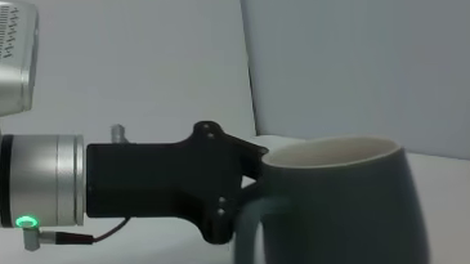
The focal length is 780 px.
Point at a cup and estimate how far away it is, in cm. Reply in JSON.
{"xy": [336, 206], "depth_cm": 42.5}
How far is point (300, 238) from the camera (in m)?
0.436
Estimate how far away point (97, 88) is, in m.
0.903
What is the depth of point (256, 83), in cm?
100.5
